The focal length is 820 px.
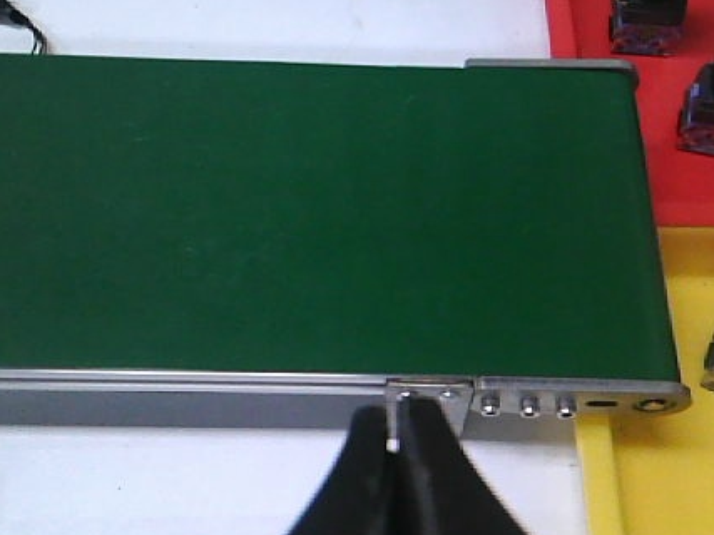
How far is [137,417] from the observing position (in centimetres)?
35.3

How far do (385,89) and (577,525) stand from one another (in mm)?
203

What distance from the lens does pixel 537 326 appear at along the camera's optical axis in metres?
0.309

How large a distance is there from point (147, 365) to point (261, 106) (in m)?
0.122

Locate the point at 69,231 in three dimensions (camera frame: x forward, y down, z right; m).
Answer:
(0.336, -0.015, -0.115)

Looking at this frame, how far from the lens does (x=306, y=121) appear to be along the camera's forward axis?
355 mm

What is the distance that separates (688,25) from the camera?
46.1 centimetres

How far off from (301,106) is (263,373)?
12.2 centimetres

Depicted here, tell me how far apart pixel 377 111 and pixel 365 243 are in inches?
2.55

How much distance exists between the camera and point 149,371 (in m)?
0.311

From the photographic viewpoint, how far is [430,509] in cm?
8.5

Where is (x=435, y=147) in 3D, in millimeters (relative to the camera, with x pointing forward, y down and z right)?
(346, -51, 33)

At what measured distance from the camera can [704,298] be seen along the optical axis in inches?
15.09

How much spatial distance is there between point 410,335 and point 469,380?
28 millimetres

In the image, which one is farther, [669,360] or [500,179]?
[500,179]

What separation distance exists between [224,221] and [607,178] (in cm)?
15.9

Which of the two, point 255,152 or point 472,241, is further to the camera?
point 255,152

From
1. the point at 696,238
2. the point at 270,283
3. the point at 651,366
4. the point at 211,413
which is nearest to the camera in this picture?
the point at 651,366

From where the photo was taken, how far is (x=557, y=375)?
299 millimetres

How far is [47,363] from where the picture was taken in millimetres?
314

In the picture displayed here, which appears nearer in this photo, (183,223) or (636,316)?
(636,316)

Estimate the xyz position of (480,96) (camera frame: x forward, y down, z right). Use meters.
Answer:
(0.357, -0.076, 0.055)

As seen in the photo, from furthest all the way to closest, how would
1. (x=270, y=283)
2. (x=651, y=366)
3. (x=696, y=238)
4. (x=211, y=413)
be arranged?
(x=696, y=238) → (x=211, y=413) → (x=270, y=283) → (x=651, y=366)
